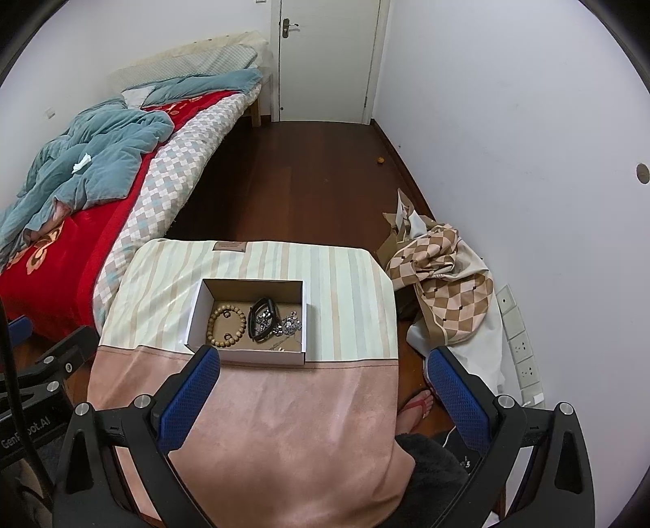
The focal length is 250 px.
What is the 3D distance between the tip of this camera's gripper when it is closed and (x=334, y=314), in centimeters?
32.8

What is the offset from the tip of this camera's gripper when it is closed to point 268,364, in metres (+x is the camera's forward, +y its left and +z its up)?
(0.261, 0.092, -0.110)

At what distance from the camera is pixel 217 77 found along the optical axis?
4.172 feet

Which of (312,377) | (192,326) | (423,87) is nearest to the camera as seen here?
(192,326)

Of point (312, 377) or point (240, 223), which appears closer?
point (312, 377)

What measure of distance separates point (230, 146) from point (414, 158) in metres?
1.379

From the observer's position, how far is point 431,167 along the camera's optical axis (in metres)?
1.186

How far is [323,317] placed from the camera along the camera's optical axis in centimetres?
45.0

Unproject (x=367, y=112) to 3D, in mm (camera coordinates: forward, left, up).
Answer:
(2019, -422, 1572)

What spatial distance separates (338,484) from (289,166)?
1.668m

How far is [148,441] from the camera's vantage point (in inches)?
1.83

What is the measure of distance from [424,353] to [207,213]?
1253mm

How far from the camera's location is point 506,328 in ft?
2.251

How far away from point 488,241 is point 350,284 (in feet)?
2.200

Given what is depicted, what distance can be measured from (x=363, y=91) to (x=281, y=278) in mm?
2197

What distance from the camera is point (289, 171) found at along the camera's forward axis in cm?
151.8

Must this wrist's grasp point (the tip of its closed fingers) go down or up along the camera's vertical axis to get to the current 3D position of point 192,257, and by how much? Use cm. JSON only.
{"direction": "up", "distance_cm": 7.7}

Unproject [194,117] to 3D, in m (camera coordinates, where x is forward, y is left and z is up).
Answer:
(0.964, 0.652, 0.806)

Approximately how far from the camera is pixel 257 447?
12.21 inches

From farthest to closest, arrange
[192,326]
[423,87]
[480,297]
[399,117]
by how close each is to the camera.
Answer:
[399,117], [423,87], [480,297], [192,326]

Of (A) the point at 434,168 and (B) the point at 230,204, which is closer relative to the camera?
(A) the point at 434,168

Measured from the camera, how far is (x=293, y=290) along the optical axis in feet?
1.398

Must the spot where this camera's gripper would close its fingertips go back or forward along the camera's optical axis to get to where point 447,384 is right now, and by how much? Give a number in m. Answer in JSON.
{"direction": "back", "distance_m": 0.040}

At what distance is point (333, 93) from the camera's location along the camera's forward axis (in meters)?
1.841

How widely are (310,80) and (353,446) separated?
7.980ft

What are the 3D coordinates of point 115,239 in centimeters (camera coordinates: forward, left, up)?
(47.8, 53.4, 9.6)

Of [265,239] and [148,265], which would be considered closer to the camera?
[148,265]
